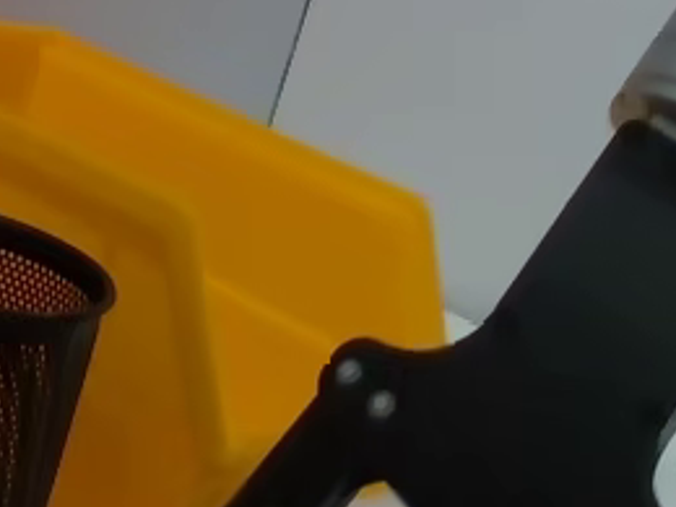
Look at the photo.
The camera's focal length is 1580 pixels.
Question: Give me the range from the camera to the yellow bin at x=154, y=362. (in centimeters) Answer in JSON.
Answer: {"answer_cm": 44.5}

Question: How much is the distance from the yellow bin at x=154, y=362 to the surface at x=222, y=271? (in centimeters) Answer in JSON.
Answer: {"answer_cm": 14.4}

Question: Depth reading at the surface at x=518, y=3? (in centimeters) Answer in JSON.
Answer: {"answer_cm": 86.4}

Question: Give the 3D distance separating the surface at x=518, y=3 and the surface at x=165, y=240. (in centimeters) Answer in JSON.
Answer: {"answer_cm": 47.0}

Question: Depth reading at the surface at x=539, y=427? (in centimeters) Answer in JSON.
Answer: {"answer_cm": 28.6}

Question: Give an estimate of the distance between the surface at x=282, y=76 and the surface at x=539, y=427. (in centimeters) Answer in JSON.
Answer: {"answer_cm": 63.9}

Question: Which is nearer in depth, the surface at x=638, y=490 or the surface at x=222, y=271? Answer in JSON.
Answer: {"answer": "surface at x=638, y=490"}

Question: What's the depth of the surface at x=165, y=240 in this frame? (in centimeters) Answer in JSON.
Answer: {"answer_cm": 43.7}

